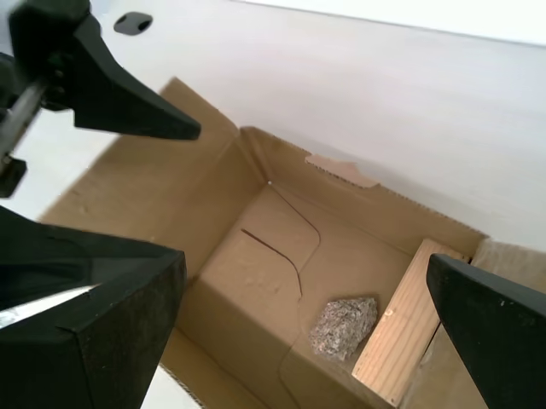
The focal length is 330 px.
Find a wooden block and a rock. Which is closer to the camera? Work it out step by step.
Wooden block: at (389, 360), depth: about 24.0 cm
Rock: at (345, 321), depth: about 29.0 cm
Compare the depths: 24.0 < 29.0
Answer: wooden block
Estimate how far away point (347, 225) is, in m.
0.36
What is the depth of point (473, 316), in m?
0.09
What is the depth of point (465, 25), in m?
0.43
